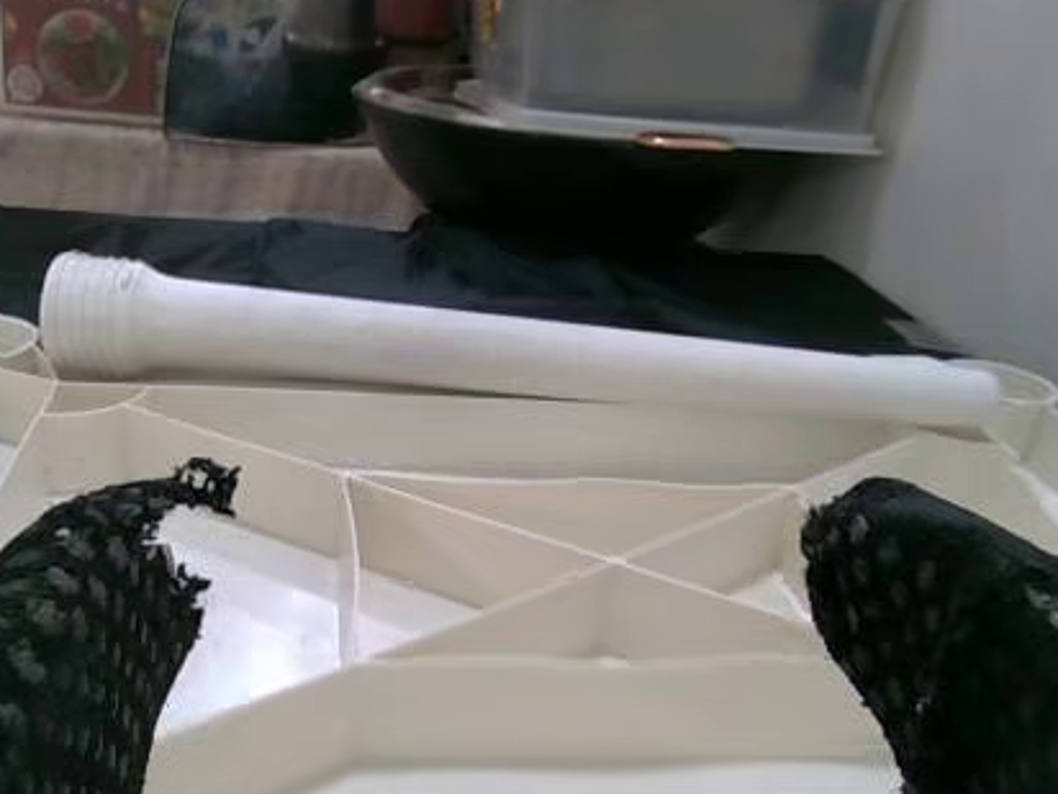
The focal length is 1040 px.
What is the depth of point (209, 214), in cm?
107.3
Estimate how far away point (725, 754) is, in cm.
27.1
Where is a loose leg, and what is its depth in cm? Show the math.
Pixel: (494, 350)
Edges: (39, 311), (996, 425)
Span in pixels = sqrt((996 - 39)**2 + (425 - 311)**2) = 964 px
Physical span ~ 41.3 cm
Distance = focal length * physical span / span in pixels = 1040 * 41.3 / 964 = 44.6 cm
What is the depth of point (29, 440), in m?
0.368
